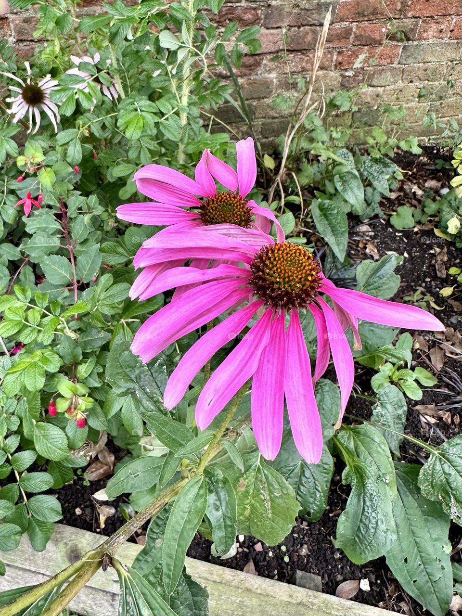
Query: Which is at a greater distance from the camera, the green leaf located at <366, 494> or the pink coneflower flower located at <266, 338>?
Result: Farther: the green leaf
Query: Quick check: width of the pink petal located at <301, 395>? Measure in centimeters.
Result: It measures about 1.1cm.
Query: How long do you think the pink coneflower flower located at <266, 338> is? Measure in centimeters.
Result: About 12.0cm.
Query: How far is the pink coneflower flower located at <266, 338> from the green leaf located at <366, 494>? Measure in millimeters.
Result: It's about 165mm.
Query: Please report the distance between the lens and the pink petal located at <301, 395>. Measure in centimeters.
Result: The pink petal located at <301, 395> sits about 26.6cm away.
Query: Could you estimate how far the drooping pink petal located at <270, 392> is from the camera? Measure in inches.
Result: About 10.6in.
